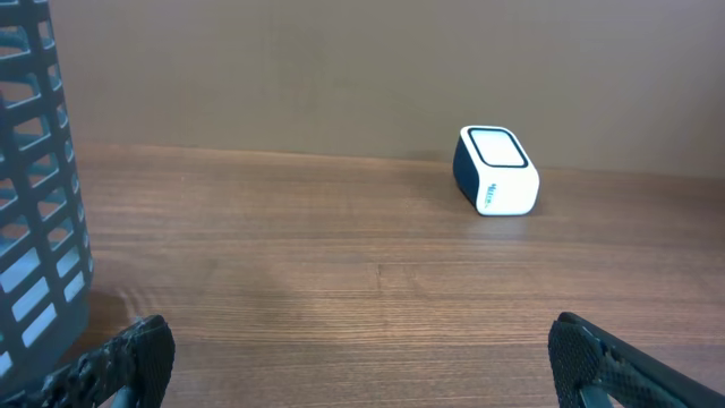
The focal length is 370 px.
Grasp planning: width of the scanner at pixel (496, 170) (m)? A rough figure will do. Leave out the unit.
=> 0.12
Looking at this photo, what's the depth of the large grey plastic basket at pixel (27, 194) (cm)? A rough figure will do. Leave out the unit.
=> 20
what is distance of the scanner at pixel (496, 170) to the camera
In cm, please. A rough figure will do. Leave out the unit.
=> 48
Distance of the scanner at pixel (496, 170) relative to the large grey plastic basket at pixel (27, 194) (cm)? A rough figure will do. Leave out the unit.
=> 46
